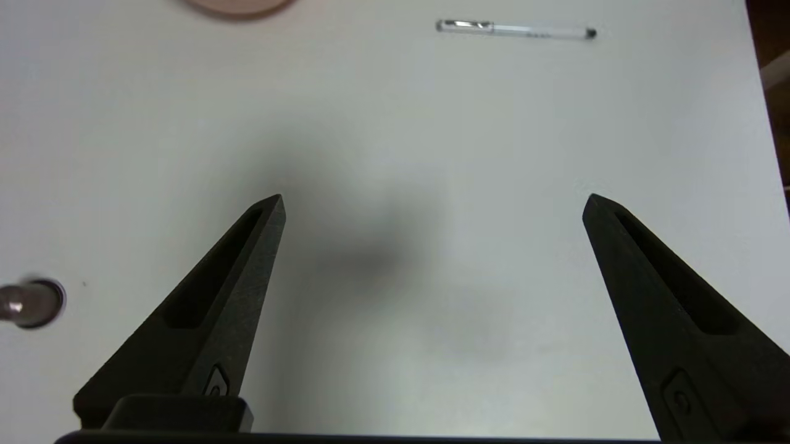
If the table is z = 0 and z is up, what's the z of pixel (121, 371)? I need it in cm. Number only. 23.5
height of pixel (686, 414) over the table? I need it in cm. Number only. 22.8
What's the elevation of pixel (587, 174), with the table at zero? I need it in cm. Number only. 0.0
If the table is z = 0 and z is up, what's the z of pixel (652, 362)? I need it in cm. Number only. 21.9
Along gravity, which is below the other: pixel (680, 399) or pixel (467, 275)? pixel (467, 275)
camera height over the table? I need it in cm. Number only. 30.5
